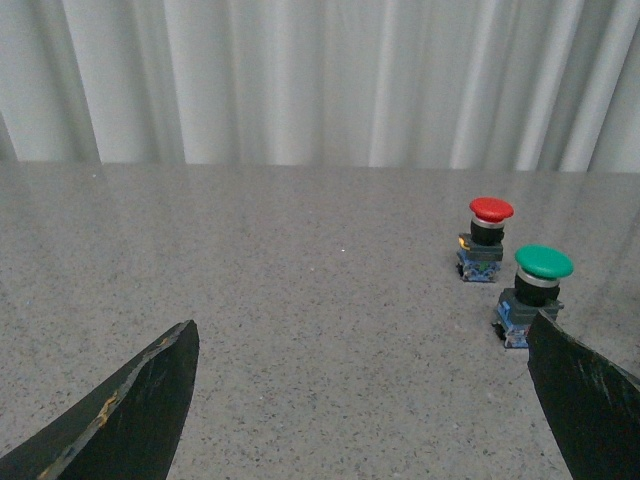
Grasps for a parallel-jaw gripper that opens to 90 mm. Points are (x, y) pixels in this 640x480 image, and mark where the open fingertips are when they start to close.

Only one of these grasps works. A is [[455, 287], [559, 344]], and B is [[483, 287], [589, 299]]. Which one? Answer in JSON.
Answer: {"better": "B", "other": "misses"}

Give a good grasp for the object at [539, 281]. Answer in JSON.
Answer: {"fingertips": [[492, 278], [579, 304]]}

